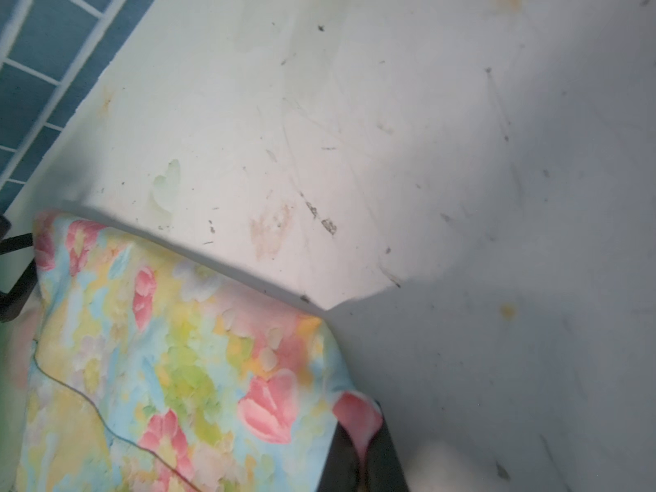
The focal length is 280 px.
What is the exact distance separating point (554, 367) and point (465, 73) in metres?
0.10

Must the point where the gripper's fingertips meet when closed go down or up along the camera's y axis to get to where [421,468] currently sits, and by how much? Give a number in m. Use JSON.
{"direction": "down", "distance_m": 0.019}

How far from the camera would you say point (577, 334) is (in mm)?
72

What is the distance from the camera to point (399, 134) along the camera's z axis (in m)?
0.11

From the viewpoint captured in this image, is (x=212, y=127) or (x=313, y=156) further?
(x=212, y=127)

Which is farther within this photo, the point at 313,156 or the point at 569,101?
the point at 313,156

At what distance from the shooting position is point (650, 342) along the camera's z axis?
0.208 feet

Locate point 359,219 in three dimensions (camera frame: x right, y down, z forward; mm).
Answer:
(14, -10, 117)

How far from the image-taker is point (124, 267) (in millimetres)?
198

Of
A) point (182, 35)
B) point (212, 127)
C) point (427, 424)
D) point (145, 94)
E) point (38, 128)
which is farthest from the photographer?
point (38, 128)

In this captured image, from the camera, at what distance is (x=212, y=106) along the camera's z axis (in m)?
0.18

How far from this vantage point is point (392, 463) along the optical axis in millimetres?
65

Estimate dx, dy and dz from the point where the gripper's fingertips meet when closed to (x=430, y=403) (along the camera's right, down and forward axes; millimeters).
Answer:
(27, -2, 0)

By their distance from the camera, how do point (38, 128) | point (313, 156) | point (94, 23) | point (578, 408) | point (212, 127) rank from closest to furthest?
point (578, 408) → point (313, 156) → point (212, 127) → point (94, 23) → point (38, 128)

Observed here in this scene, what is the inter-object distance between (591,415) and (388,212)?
0.09m

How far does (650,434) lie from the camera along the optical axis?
0.06 m

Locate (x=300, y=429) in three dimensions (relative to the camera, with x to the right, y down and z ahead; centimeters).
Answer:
(-1.0, 6.6, 10.7)

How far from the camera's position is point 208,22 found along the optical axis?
19.6 cm

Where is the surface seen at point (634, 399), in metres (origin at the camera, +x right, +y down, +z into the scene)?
(0.082, 0.038, 0.064)

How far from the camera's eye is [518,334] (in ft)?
0.26

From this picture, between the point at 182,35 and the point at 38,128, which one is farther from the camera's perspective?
the point at 38,128

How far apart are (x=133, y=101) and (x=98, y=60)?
111mm

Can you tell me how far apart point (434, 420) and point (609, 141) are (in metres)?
0.10

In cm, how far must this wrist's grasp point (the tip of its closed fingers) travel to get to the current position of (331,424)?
1.3

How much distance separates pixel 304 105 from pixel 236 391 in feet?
0.43

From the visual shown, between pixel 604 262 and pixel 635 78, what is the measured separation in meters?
0.05

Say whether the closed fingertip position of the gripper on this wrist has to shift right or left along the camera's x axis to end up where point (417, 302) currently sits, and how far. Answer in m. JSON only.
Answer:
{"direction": "right", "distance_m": 0.024}
